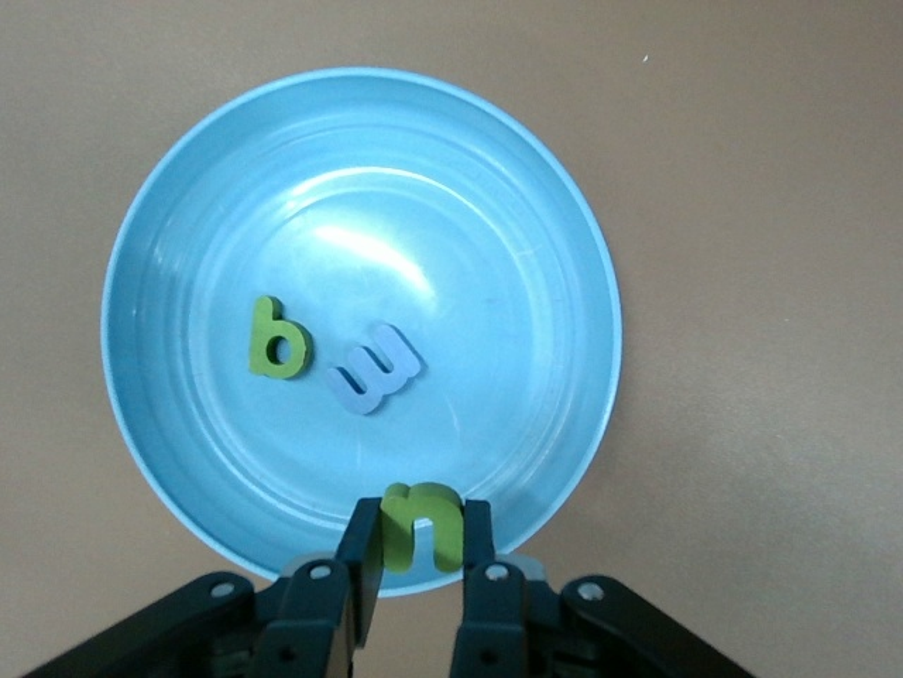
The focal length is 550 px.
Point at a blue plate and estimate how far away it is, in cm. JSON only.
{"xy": [374, 198], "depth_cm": 22.1}
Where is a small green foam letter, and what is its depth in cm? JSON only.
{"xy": [271, 331], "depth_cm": 22.2}
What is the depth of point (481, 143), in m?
0.205
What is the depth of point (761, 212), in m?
0.216
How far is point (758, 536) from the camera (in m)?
0.223
